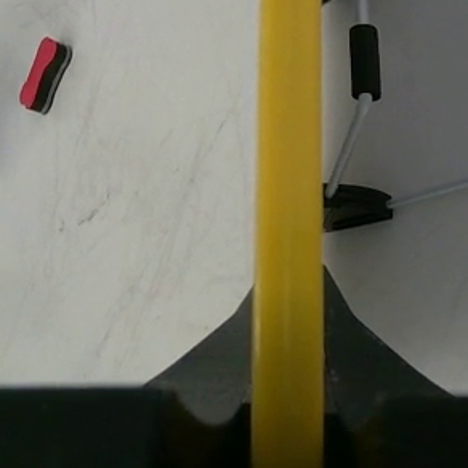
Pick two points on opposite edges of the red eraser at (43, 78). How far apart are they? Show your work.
Actual span ≈ 7.0 cm
Opposite edges: (31, 110), (58, 43)
Apparent span = sqrt((58 - 31)^2 + (110 - 43)^2) = 72 px
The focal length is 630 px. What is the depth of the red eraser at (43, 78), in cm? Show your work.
Depth = focal length * actual span / apparent span = 630 * 7.0 / 72 = 61.2 cm
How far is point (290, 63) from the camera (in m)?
0.076
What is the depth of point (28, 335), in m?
0.552
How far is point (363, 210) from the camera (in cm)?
31.4
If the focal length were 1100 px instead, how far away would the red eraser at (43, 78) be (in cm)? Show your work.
Depth = focal length * actual span / apparent span = 1100 * 7.0 / 72 = 106.9 cm
